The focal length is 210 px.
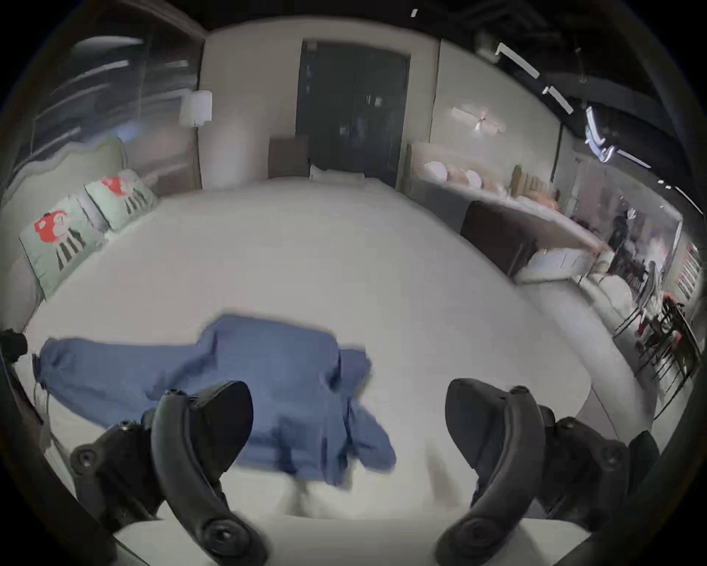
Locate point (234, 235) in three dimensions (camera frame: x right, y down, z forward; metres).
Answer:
(-0.311, -0.127, 0.479)

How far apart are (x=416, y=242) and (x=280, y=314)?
386 millimetres

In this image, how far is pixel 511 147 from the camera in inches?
100.82

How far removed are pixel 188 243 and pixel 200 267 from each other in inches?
6.72

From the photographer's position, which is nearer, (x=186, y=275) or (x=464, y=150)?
(x=186, y=275)

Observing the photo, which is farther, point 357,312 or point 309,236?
point 309,236

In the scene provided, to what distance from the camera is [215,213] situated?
0.628 metres

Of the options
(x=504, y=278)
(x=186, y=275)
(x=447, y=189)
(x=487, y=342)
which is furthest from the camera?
(x=447, y=189)

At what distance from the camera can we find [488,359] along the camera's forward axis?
9.31 inches

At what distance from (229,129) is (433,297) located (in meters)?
3.060

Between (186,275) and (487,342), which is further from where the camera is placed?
(186,275)

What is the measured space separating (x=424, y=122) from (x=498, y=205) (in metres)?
1.897

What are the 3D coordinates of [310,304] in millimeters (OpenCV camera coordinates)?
(-63, 29, 301)

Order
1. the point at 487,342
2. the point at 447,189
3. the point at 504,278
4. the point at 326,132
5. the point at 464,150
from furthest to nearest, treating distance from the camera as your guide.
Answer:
the point at 464,150
the point at 326,132
the point at 447,189
the point at 504,278
the point at 487,342

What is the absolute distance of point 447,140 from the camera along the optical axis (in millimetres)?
2474

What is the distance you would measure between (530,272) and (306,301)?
5.216 feet

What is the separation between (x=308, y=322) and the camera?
0.270m

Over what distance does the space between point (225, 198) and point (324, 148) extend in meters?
2.093

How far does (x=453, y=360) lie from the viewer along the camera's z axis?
235mm

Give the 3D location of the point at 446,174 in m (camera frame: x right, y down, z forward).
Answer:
(1.190, -1.403, 2.268)

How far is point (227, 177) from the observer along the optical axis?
2234 millimetres

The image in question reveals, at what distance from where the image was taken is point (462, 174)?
7.616ft

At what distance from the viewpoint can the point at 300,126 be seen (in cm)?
213.6
